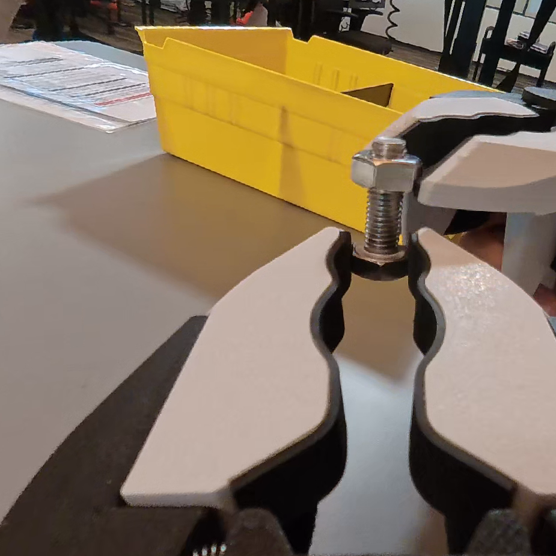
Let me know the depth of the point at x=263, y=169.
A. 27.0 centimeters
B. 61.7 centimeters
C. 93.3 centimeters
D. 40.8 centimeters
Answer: D.
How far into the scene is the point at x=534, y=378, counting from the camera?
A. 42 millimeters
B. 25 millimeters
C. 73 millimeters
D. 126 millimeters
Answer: C.
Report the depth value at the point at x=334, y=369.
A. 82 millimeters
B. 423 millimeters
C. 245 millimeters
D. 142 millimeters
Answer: A.
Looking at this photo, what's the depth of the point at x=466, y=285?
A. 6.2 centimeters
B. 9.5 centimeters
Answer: B.
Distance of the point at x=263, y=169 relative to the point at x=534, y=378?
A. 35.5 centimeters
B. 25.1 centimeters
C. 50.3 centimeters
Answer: A.
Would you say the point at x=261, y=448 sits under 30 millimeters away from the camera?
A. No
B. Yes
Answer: A.
